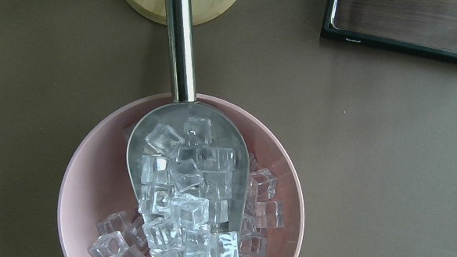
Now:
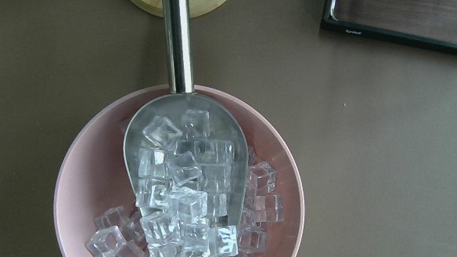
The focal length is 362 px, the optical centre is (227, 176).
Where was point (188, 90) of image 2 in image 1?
[190, 99]
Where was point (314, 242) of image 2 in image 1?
[314, 247]
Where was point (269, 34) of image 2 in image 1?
[270, 42]
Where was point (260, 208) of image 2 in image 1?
[261, 213]
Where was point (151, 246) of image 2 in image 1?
[153, 251]
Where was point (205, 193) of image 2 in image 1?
[206, 200]
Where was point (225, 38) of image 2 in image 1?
[227, 46]
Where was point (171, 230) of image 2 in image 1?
[173, 236]
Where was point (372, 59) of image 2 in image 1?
[371, 67]
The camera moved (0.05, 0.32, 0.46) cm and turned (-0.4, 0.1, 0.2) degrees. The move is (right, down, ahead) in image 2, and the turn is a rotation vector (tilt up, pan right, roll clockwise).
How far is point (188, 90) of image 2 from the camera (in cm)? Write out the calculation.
Match in image 1: (190, 99)
Lens distortion: small
Without the rotation = (190, 99) rotated by (0.4, -0.1, -0.2) degrees = (189, 96)
Parallax in y = 96 - 90 = 6 px, too small to triangulate
Depth by eye ~ 26.5 cm
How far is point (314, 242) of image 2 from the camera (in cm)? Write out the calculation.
Match in image 1: (314, 247)
Lens distortion: small
Without the rotation = (314, 247) rotated by (0.4, -0.1, -0.2) degrees = (313, 244)
Parallax in y = 244 - 242 = 2 px, too small to triangulate
Depth by eye ~ 38.0 cm
